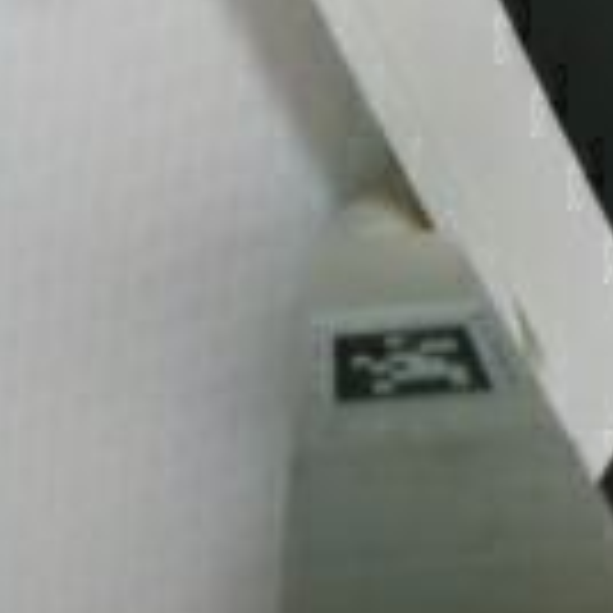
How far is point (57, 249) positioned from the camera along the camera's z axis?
0.587ft

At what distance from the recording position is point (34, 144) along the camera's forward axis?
17.6 cm

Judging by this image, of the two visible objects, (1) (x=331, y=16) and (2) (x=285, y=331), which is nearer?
(1) (x=331, y=16)

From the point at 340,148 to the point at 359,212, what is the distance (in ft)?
0.039

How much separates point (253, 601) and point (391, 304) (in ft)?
0.287

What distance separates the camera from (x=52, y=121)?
17.5 cm

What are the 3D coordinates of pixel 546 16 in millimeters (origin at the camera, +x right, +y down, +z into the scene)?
(58, -40, 171)

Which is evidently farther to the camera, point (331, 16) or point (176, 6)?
point (176, 6)

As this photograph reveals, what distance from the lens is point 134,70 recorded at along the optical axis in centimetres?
17.3

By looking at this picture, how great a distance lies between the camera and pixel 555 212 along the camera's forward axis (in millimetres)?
150

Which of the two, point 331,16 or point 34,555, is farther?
point 34,555

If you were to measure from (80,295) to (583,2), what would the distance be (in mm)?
127

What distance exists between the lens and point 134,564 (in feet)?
0.616

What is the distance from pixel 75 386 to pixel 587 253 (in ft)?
0.399

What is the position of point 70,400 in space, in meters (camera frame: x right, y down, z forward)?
(-0.057, 0.013, 0.183)

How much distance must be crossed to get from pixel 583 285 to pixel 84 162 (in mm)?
115

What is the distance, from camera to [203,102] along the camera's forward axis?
17.4 centimetres

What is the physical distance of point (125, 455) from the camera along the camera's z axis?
0.605 ft

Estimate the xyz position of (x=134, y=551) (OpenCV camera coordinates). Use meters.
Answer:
(-0.043, 0.035, 0.187)

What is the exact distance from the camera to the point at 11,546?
0.188 m
